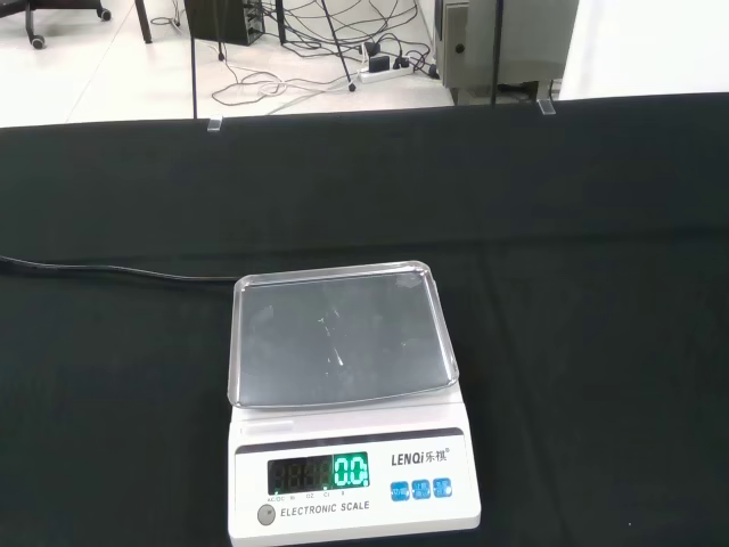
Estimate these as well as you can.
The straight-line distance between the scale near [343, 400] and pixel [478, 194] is 16.7 inches.
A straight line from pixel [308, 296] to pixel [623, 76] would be 65.1 inches long.
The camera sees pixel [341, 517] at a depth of 20.1 inches.
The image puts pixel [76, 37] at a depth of 117.2 inches.
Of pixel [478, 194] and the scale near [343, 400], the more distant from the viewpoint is pixel [478, 194].
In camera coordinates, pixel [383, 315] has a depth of 24.2 inches.
